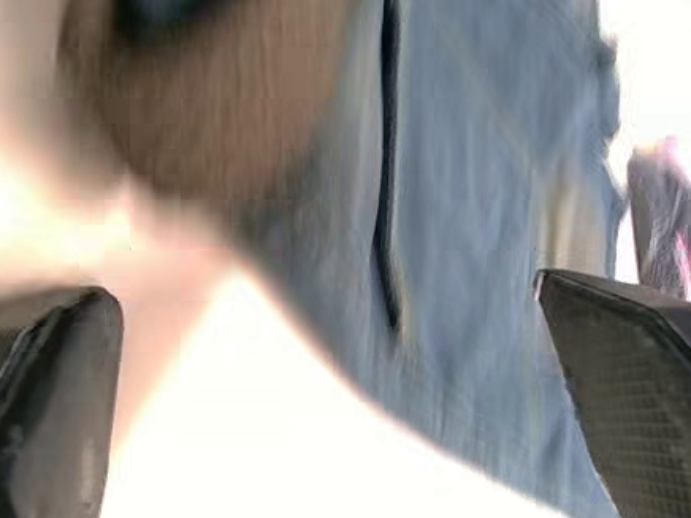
The photo places the point at (406, 76) at a depth of 18.1 cm.
Out of the point at (479, 464) and the point at (29, 222), closest to the camera is the point at (29, 222).
The point at (479, 464) lies at a distance from the point at (151, 328) of about 14.6 cm.
The estimated distance from the point at (473, 361) to the point at (416, 59) is 9.6 cm.
The point at (473, 361) has a depth from the camera of 20.6 cm.
